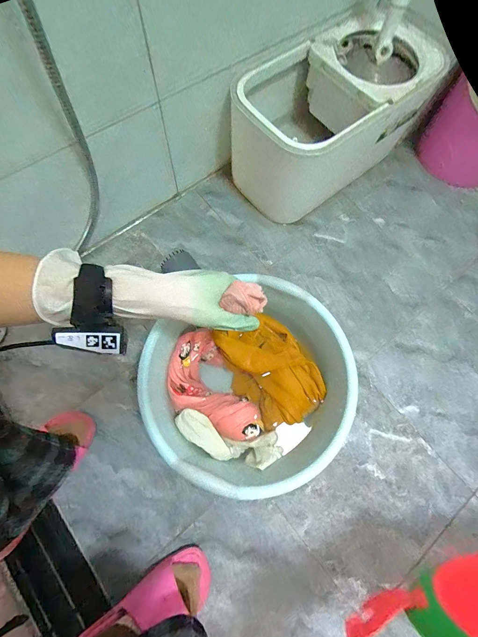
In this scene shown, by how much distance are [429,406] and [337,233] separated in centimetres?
43.4

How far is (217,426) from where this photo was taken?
49.5cm

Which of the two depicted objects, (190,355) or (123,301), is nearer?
(123,301)

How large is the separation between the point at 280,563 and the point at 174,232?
0.703 metres

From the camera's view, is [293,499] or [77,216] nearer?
[293,499]

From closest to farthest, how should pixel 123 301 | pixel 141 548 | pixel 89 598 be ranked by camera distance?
1. pixel 123 301
2. pixel 141 548
3. pixel 89 598

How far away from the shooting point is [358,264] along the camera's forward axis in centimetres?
68.2

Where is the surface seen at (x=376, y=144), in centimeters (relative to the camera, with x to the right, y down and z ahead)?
(30.5, -38.7, 63.0)

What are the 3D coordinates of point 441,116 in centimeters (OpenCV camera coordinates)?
(50.4, -50.4, 70.8)

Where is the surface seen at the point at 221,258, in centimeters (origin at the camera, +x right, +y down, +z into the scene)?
(-4.1, -14.2, 67.0)

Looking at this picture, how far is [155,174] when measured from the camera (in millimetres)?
651

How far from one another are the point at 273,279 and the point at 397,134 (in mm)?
506

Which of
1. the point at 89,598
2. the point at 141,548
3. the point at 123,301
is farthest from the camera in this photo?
the point at 89,598

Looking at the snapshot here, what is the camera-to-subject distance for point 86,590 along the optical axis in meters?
0.546

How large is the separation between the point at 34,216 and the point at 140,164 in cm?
23.3

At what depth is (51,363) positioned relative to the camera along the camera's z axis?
584mm

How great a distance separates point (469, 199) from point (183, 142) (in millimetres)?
735

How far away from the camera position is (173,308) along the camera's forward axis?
31.3cm

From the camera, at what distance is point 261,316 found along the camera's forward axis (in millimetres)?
526

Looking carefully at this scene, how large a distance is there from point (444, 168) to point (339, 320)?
51.9cm

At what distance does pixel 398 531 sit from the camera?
0.514m

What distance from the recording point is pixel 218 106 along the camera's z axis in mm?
590
